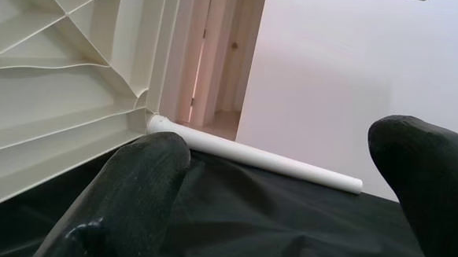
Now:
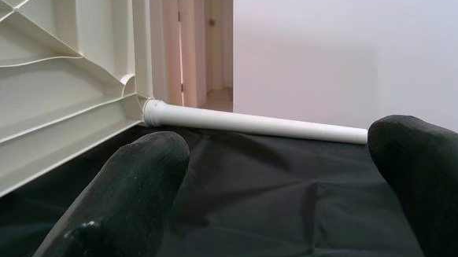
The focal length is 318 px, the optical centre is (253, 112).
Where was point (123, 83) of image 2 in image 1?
[137, 96]
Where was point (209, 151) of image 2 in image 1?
[204, 180]
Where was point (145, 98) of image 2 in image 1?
[151, 113]
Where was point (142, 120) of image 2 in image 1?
[145, 134]
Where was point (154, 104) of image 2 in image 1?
[159, 119]
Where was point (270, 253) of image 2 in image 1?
out of view
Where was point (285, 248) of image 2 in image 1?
out of view
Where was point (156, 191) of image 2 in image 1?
on the gripper
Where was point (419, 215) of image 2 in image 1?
on the gripper
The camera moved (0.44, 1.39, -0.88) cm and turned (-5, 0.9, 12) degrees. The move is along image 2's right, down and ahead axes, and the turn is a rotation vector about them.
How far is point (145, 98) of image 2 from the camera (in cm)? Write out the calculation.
Same point in image 1: (151, 113)
Lens distortion: small
With the camera's turn undone = (151, 113) rotated by (5, -0.9, -12) degrees = (145, 107)
Parallax in y = 107 - 98 = 9 px, too small to triangulate
Depth by eye ≈ 51.6 cm
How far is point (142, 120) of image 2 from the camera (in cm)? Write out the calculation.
Same point in image 1: (145, 134)
Lens distortion: small
With the camera's turn undone = (145, 134) rotated by (5, -0.9, -12) degrees = (144, 129)
Parallax in y = 129 - 120 = 9 px, too small to triangulate
Depth by eye ≈ 51.4 cm
